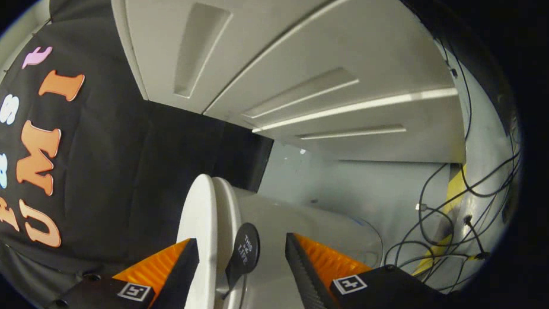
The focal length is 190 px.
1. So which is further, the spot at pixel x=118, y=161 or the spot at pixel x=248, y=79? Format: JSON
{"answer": "spot at pixel x=118, y=161"}
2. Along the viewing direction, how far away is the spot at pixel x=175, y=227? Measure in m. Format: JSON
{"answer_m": 1.061}
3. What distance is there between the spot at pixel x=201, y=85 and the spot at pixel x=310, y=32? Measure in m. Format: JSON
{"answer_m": 0.218}
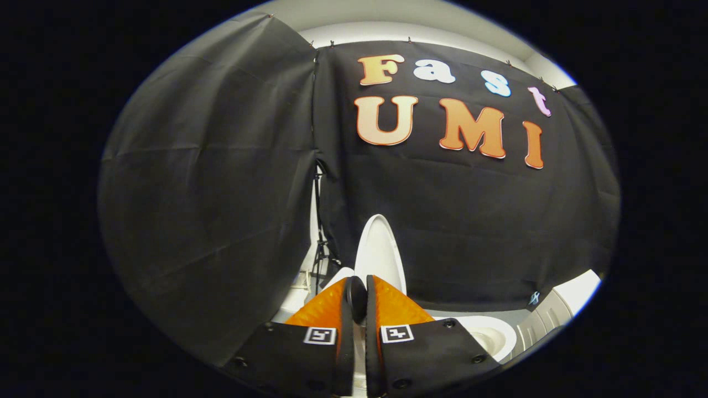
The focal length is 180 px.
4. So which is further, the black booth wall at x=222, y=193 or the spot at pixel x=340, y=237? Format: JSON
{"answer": "spot at pixel x=340, y=237"}
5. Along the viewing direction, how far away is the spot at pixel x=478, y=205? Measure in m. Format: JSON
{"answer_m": 0.819}
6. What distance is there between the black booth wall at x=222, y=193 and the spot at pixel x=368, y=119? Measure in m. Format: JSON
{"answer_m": 0.824}
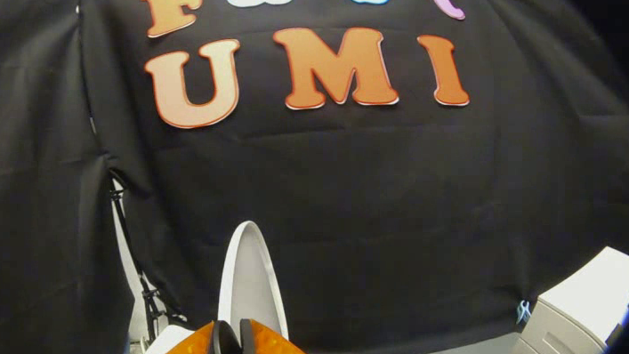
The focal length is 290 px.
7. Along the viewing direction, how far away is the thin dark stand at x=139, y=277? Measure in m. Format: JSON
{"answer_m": 1.023}
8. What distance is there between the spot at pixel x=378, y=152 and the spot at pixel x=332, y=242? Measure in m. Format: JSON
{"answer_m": 0.395}
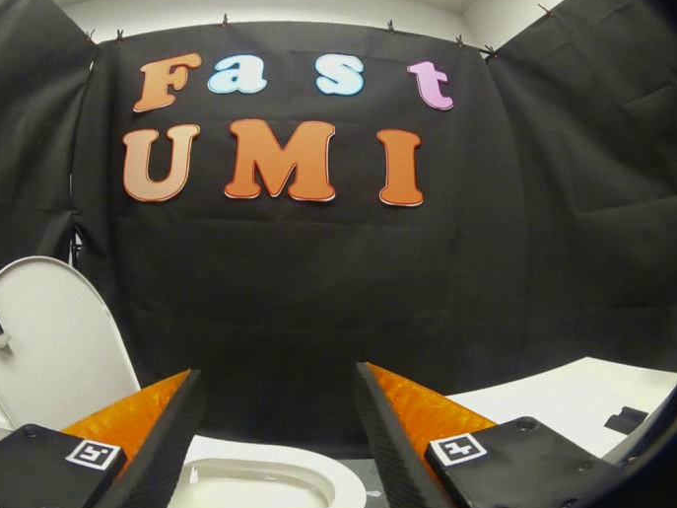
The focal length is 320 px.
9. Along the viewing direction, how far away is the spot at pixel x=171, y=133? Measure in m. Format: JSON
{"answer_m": 1.005}
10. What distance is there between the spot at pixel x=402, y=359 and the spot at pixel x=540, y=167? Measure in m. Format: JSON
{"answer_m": 1.134}
